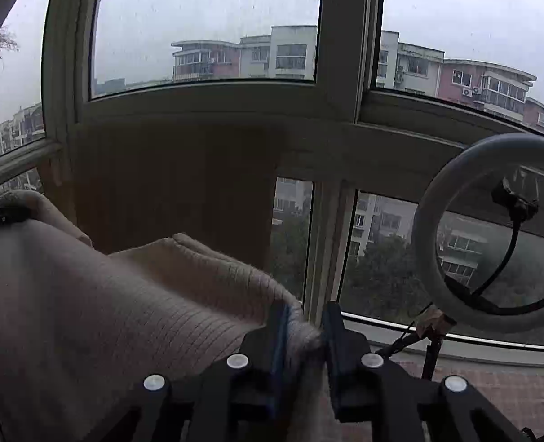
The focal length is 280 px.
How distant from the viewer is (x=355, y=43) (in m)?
0.266

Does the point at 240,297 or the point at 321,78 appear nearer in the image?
the point at 240,297

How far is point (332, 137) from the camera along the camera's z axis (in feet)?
1.029

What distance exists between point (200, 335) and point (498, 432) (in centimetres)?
11.4

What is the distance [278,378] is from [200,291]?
0.266 ft

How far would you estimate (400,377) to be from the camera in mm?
61

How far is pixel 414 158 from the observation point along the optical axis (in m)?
0.285

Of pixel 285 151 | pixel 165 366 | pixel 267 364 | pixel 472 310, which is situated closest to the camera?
pixel 267 364

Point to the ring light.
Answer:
(507, 233)

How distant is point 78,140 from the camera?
452 millimetres

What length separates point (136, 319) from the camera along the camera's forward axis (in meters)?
0.113

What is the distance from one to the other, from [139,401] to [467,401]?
86 millimetres

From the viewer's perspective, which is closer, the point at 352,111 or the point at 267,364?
the point at 267,364

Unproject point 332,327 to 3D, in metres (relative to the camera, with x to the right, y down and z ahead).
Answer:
(0.021, 0.038, 0.092)

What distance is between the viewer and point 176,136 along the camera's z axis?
0.356 metres

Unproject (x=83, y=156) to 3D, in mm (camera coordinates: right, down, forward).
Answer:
(-388, -134, 454)

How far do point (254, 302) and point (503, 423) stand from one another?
0.113 meters

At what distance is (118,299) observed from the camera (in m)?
0.118
